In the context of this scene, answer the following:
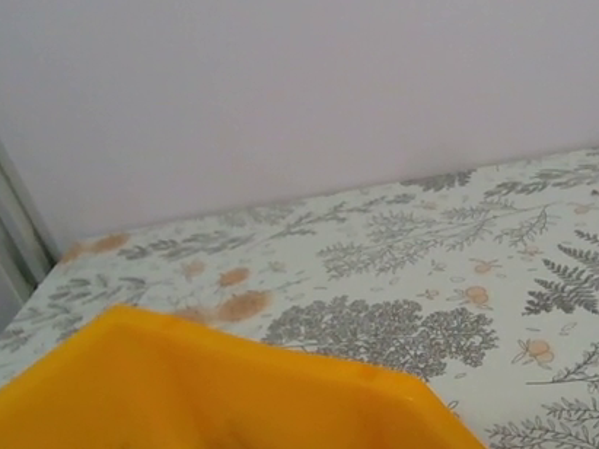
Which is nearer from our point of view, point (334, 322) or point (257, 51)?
point (334, 322)

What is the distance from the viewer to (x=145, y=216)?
0.537 meters

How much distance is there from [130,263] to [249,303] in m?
0.130

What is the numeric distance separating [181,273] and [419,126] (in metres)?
0.204

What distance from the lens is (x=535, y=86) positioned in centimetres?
45.6

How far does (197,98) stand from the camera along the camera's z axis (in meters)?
0.487

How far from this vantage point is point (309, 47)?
1.514ft

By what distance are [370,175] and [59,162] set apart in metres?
0.236

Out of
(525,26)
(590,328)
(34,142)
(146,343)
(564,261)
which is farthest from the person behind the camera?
(34,142)

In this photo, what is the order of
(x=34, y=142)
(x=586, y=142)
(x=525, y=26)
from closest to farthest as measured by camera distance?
(x=525, y=26)
(x=586, y=142)
(x=34, y=142)

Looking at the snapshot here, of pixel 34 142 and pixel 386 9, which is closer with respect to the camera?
pixel 386 9

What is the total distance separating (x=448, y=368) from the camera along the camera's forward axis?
0.964ft

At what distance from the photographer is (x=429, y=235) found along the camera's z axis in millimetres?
410

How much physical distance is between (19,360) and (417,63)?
0.323 metres

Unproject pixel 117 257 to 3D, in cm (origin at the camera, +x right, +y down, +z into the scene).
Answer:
(-13.1, 2.5, 50.0)

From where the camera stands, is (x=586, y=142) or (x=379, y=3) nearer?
(x=379, y=3)

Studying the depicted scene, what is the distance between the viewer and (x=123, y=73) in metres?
0.485

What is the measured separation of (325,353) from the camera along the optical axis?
1.086 ft

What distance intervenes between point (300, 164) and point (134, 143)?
0.405ft

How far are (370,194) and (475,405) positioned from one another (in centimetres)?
24.6

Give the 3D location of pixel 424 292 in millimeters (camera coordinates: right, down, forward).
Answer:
(72, 39, 355)

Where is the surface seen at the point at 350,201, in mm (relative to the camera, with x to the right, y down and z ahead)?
(40, -17, 484)

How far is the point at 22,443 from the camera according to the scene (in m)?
0.230
